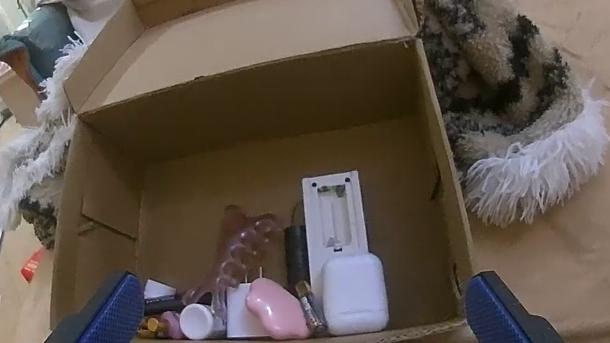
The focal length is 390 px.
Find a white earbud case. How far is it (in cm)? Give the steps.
Location: (353, 292)
Edge pixels: (321, 298), (385, 289)
Apparent size = sqrt((385 - 321)^2 + (298 - 289)^2) = 65 px
Physical size ≈ 4.2 cm
Depth = focal length * physical size / apparent size = 390 * 4.2 / 65 = 25.2 cm
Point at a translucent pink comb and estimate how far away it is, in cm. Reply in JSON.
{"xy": [241, 248], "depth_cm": 30.6}
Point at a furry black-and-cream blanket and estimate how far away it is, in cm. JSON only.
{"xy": [500, 81], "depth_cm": 30.6}
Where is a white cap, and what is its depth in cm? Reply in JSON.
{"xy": [197, 321], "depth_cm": 25.1}
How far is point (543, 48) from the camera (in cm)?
28.5
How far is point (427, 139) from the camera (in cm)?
27.2
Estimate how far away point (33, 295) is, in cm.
35.6
